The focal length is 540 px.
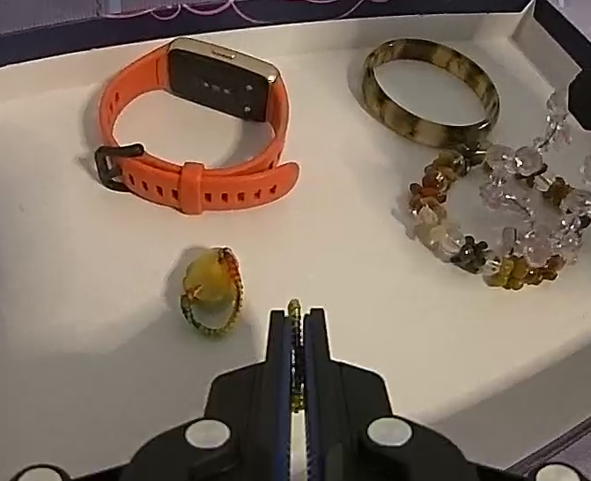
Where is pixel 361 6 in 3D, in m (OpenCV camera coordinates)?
(0.029, -0.100, 0.217)

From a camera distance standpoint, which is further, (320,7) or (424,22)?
(424,22)

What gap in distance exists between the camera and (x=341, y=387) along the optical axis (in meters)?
0.10

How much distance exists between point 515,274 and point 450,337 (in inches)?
1.29

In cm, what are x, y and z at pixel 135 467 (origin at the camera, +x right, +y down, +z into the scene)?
(-2.3, 3.4, 7.3)

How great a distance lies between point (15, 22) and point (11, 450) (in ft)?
0.63

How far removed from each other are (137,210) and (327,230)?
62 millimetres

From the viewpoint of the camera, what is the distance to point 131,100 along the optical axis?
0.19 m

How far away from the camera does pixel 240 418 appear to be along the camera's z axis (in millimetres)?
88

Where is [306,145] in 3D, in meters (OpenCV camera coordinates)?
(0.004, -0.034, 0.195)

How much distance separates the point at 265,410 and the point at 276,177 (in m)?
0.09

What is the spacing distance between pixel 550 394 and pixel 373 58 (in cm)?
15.0

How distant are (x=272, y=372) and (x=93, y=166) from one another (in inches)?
4.41

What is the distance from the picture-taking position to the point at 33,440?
0.12m

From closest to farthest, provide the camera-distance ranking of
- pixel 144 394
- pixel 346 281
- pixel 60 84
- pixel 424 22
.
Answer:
pixel 144 394 → pixel 346 281 → pixel 60 84 → pixel 424 22

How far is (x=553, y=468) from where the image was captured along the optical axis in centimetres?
7.0

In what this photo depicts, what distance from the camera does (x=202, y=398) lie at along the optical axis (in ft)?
0.46

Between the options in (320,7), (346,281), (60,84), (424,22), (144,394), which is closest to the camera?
(144,394)

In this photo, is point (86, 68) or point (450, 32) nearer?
point (86, 68)

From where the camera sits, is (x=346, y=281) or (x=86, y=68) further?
(x=86, y=68)

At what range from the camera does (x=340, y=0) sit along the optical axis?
0.695 ft

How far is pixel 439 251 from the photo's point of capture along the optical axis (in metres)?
0.18

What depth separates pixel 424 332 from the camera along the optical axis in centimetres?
16.2
